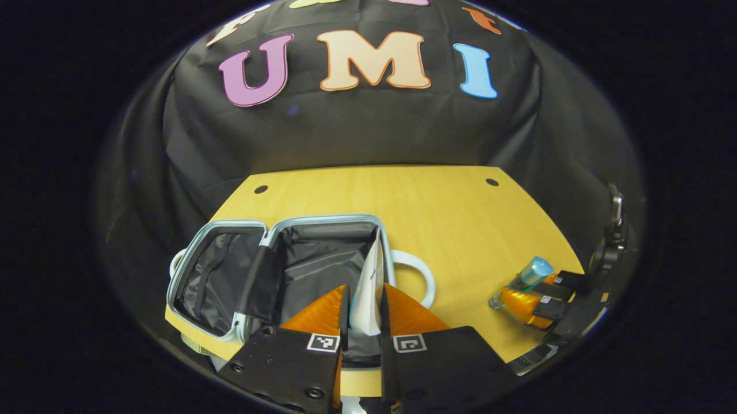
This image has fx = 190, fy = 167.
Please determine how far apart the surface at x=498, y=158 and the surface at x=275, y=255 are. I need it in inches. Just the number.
35.1
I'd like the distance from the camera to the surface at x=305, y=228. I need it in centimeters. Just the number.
36.1
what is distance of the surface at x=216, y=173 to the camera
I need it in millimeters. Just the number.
633
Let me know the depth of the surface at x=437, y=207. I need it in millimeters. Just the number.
482
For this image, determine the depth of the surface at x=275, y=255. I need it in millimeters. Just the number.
312
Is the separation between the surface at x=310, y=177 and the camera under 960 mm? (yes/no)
yes
